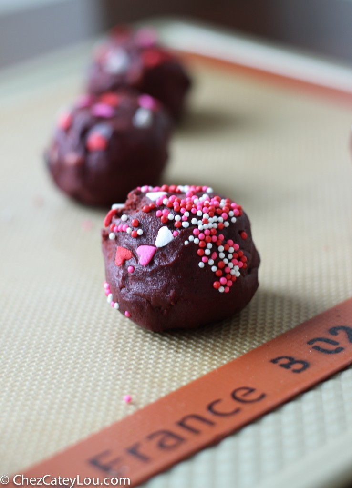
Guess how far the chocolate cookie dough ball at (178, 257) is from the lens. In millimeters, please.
290

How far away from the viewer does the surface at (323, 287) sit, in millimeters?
325

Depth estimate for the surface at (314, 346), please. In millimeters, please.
293

